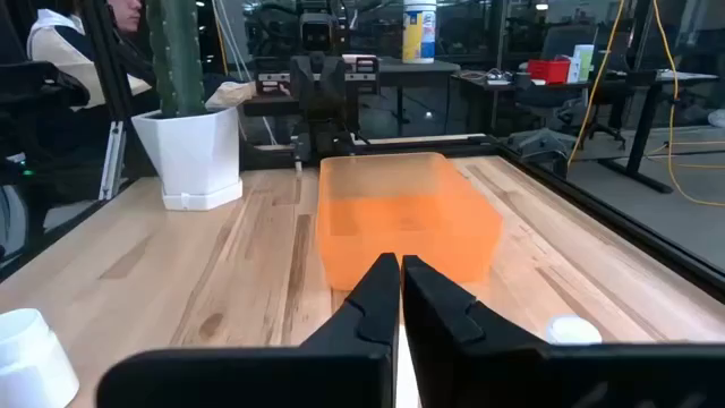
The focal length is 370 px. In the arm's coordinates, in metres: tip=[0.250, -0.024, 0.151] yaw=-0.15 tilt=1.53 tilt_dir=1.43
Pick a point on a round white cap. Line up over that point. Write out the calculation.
Round white cap: pixel (570, 330)
Spot straight below the gripper: below the picture
Offset right in the picture ≈ 0.115 m
Offset up in the picture ≈ 0.092 m
Picture right, in the arm's axes = (cos(yaw), sin(yaw)) = (cos(-0.15), sin(-0.15)) = (0.989, -0.149)
Picture up, in the arm's axes = (-sin(yaw), cos(yaw)) = (0.149, 0.989)
Move = offset right × picture right + offset up × picture up = 0.115 × (0.989, -0.149) + 0.092 × (0.149, 0.989) = (0.127, 0.074) m
Target = tip + move = (0.250, -0.024) + (0.127, 0.074) = (0.377, 0.050) m
Distance to move = √(0.127² + 0.074²) = 0.147 m
Lined up before moving (within 0.02 m)? 0.147 ≥ 0.02, so no
